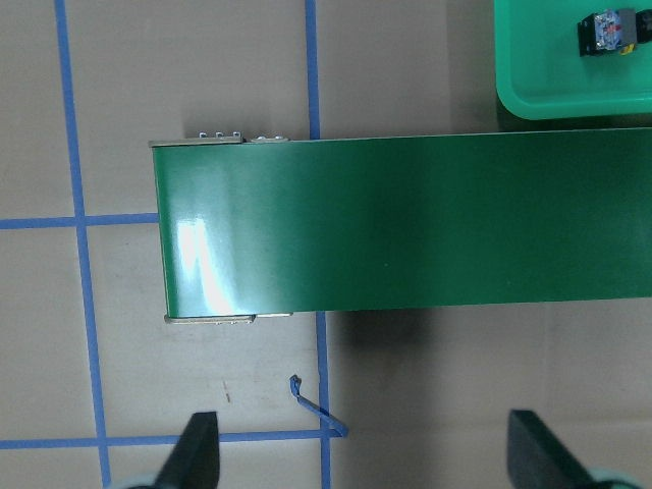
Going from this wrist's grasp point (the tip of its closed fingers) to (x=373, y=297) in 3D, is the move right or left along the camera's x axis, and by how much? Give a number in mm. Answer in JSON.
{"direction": "right", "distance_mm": 26}

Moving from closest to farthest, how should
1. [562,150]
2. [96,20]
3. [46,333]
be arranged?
1. [562,150]
2. [96,20]
3. [46,333]

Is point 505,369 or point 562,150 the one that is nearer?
point 562,150

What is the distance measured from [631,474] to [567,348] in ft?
0.55

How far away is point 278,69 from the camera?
0.46 meters

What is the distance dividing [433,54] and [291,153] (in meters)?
0.18

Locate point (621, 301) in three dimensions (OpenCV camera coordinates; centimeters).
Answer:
(30.4, 5.9, 49.0)

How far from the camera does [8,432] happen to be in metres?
0.50

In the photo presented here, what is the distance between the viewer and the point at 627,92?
462 millimetres

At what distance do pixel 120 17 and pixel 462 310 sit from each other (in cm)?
44.4

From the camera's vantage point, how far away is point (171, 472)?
0.366 ft

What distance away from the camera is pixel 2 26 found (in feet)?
1.47

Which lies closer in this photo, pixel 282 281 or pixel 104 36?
pixel 282 281

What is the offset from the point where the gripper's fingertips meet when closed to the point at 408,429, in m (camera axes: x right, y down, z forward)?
(0.072, 0.141, 0.346)

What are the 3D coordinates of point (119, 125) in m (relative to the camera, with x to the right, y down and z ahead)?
(-0.207, -0.116, 0.463)

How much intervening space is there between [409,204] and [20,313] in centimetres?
40.9

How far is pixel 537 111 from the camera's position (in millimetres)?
436

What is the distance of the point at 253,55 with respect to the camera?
17.98 inches

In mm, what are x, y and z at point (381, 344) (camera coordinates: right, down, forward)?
(54, 106, 494)

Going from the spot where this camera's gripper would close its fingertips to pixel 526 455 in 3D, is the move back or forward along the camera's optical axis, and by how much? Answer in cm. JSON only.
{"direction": "back", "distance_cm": 2.9}

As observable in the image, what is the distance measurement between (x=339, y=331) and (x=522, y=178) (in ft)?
0.76

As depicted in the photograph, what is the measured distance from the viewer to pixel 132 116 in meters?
0.46

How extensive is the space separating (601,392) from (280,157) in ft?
1.38

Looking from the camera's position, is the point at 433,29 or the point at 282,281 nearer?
the point at 282,281

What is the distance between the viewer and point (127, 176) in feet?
1.54

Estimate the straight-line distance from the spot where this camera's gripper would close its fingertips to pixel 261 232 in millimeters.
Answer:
264

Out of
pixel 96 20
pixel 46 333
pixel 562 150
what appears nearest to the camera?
pixel 562 150
